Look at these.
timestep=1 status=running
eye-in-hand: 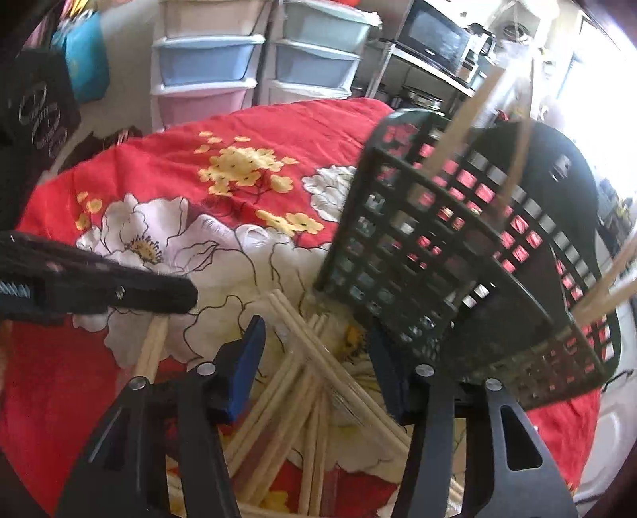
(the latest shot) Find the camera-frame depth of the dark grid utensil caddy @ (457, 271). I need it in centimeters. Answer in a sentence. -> The camera depth at the dark grid utensil caddy @ (457, 271) is 8.8 centimeters.
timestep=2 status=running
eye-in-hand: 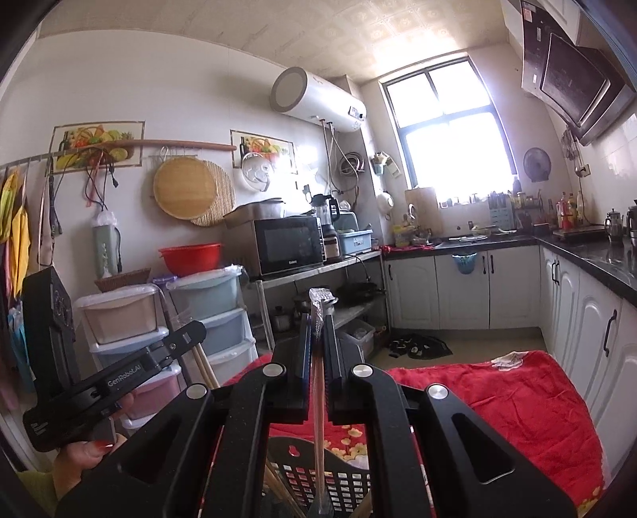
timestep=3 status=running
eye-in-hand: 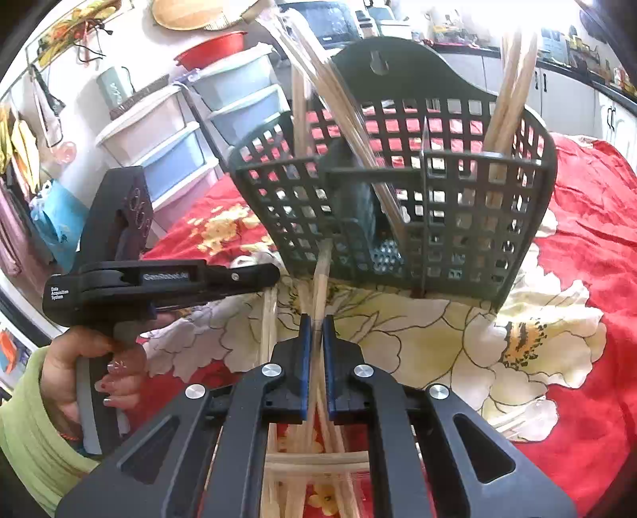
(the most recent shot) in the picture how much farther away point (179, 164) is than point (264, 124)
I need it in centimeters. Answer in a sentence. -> Seen from the camera, point (179, 164) lies further off than point (264, 124) by about 55.2 centimeters.
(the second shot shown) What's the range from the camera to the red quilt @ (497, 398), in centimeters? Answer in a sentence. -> The estimated depth of the red quilt @ (497, 398) from the camera is 29.6 centimeters.
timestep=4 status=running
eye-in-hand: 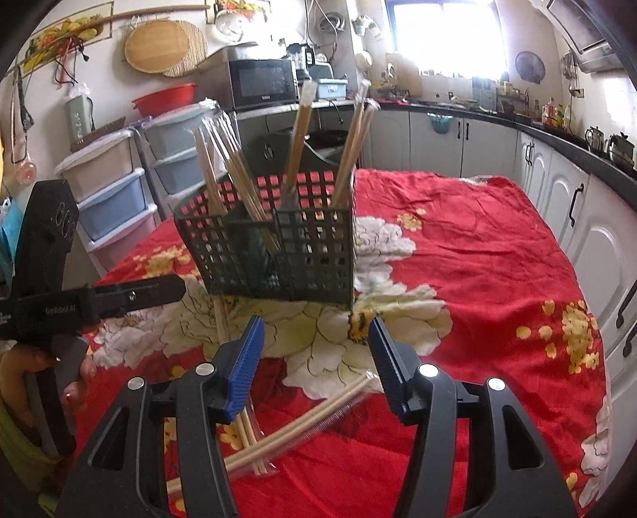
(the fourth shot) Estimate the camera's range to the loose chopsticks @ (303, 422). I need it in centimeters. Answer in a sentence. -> Judging by eye, the loose chopsticks @ (303, 422) are 14.6 centimeters from the camera.
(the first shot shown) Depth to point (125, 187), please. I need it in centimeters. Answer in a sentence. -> Relative to the camera, point (125, 187) sits at a depth of 16.6 centimeters.
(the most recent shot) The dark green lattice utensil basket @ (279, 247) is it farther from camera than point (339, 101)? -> no
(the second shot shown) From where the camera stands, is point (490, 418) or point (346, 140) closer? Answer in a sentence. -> Of point (490, 418) and point (346, 140), nearest the camera position is point (490, 418).
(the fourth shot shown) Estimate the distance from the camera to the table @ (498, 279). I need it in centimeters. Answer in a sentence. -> From the lens, the table @ (498, 279) is about 22.2 centimeters away.
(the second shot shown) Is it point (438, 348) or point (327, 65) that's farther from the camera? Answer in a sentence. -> From the camera's viewpoint, the farther of point (438, 348) and point (327, 65) is point (327, 65).
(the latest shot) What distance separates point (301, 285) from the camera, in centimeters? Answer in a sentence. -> The z-distance from the camera to point (301, 285) is 23.9 centimeters.
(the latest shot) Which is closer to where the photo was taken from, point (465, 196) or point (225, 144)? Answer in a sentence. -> Point (465, 196) and point (225, 144) differ in depth, and the closer of them is point (225, 144).
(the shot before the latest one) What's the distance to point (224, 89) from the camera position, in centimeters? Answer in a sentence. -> Looking through the camera, point (224, 89) is about 65.2 centimeters away.
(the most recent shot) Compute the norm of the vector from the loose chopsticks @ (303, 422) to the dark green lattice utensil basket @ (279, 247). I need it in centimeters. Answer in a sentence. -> Measured point to point, the loose chopsticks @ (303, 422) and the dark green lattice utensil basket @ (279, 247) are 14.6 centimeters apart.
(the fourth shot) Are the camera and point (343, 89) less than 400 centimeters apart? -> yes
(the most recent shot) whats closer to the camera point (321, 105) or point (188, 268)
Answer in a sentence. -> Of the two, point (321, 105) and point (188, 268), the one nearest the camera is point (188, 268).
